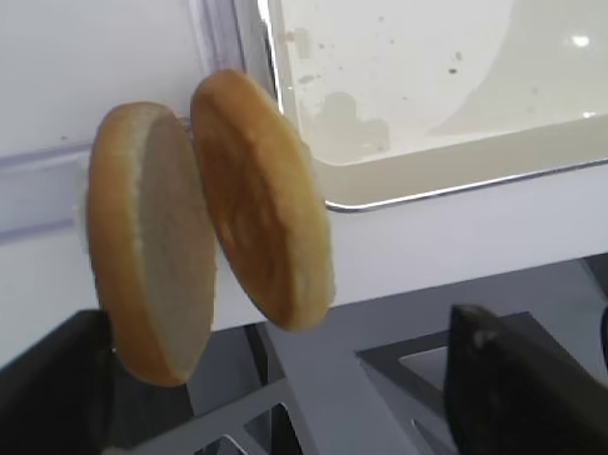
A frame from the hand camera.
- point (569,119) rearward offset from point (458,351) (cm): 15.1
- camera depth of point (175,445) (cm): 33.5
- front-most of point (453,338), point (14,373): point (14,373)
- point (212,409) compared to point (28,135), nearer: point (28,135)
